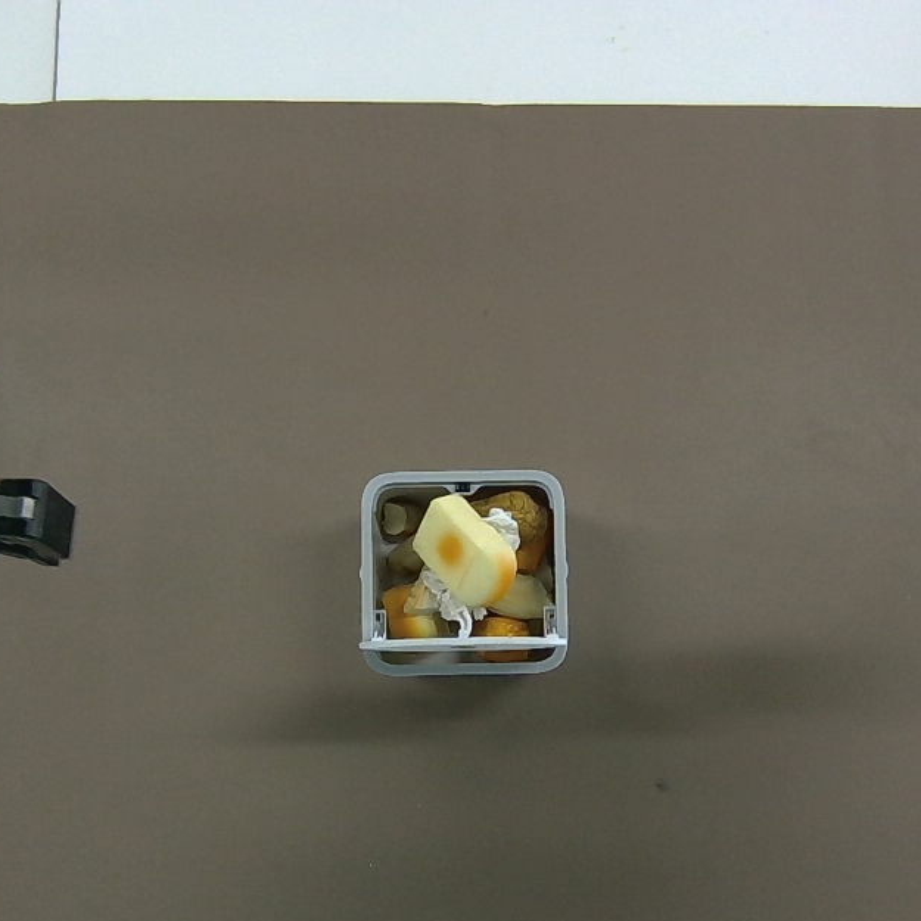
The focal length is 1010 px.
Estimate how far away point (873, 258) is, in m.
0.88
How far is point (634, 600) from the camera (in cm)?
84.9
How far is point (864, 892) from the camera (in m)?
0.82
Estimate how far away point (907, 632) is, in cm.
84.7
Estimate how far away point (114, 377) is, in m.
0.88
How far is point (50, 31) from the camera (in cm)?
91.4
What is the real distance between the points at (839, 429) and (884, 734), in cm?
26.0
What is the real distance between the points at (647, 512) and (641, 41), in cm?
42.8
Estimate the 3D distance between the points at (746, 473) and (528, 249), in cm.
27.2
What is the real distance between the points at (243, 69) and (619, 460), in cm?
48.9
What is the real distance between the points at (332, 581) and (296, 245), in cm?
29.7
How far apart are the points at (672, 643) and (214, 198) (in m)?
0.56
